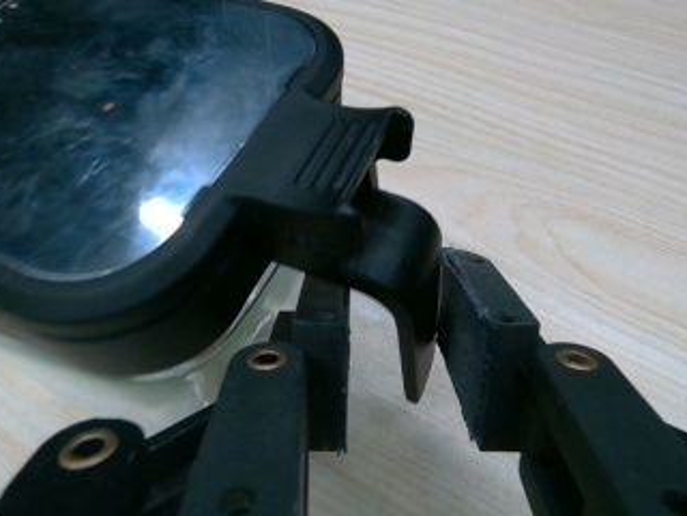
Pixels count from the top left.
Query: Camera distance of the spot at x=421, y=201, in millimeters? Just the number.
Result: 180
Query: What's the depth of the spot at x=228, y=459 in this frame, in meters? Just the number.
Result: 0.052
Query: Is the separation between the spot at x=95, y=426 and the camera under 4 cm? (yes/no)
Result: No
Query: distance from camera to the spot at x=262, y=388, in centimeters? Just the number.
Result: 6.5
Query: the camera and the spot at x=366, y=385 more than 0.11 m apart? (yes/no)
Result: Yes
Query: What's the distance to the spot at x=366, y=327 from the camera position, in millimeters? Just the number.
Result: 149
